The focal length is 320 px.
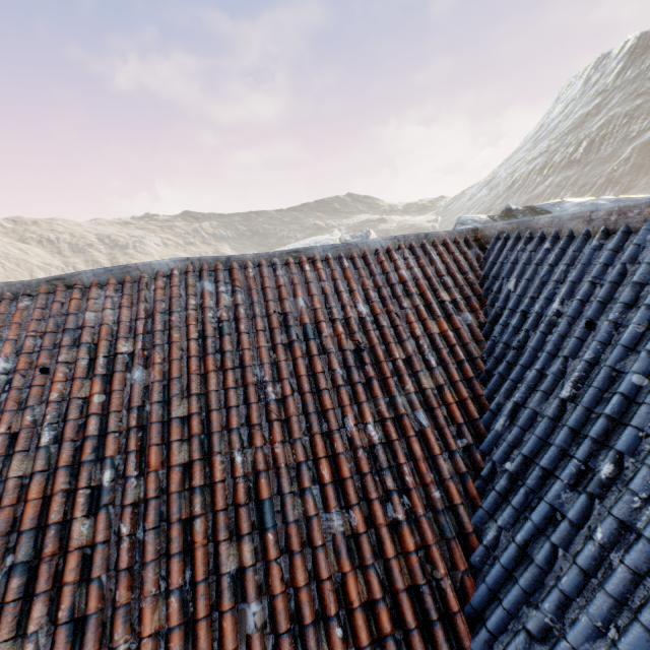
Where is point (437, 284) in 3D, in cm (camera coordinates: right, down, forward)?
(153, -55, 443)

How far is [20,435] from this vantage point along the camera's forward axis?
2.96 m

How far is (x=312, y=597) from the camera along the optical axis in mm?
2521

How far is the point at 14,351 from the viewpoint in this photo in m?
3.47

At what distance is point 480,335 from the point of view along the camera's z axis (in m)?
4.00

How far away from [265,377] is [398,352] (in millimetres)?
1560

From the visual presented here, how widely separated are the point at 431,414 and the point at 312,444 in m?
1.30

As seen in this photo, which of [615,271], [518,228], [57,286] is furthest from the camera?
[518,228]

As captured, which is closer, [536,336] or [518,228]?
[536,336]

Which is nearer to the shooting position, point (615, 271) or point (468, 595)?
point (468, 595)

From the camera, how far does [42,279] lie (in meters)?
3.91

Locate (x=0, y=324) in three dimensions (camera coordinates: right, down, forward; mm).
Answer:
(-3608, -6, 3613)

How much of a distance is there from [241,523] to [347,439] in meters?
1.18

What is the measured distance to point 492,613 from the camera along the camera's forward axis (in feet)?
7.91

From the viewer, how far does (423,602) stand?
2.53m

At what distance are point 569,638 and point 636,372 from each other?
184 cm

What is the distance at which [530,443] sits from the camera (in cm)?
284

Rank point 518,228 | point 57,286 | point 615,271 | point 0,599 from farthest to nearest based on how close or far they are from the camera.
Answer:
point 518,228 → point 57,286 → point 615,271 → point 0,599

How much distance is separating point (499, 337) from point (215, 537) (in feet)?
11.6

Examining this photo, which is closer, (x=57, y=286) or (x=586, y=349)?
(x=586, y=349)

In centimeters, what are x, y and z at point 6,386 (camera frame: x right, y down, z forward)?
(-320, 62, 326)

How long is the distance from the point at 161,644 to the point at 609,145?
97.6m

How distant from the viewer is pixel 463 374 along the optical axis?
3725 millimetres
